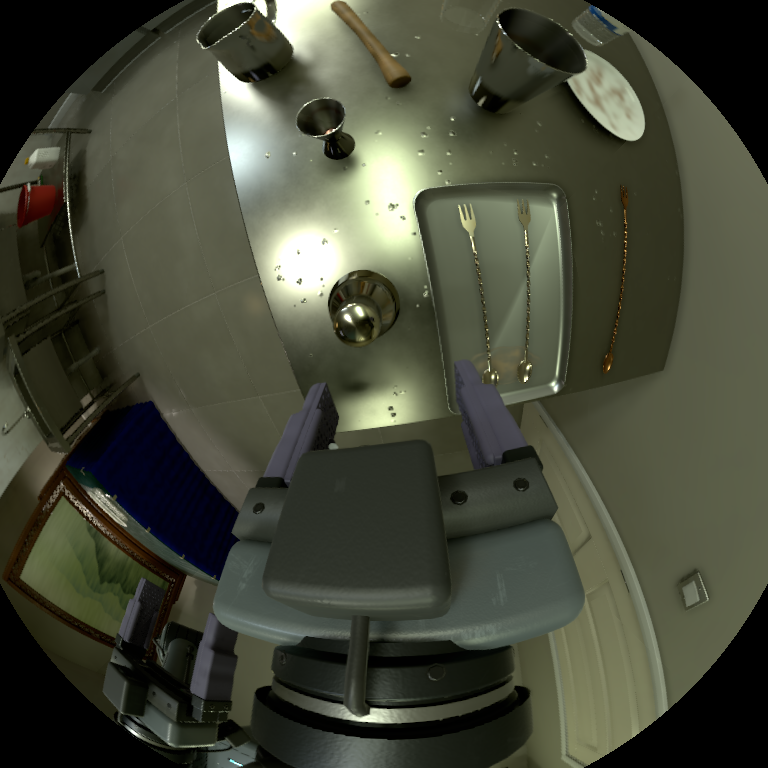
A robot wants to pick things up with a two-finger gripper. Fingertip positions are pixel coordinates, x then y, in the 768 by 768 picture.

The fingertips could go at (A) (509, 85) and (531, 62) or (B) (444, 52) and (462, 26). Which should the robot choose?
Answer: A

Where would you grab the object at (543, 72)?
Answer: [[474, 37], [559, 96]]

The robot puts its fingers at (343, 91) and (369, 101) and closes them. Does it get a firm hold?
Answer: No

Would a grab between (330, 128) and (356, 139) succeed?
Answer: Yes

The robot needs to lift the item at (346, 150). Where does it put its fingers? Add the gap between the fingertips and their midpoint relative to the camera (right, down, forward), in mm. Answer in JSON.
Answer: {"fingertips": [[313, 142], [364, 129]], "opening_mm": 50, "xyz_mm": [-43, -233, 163]}

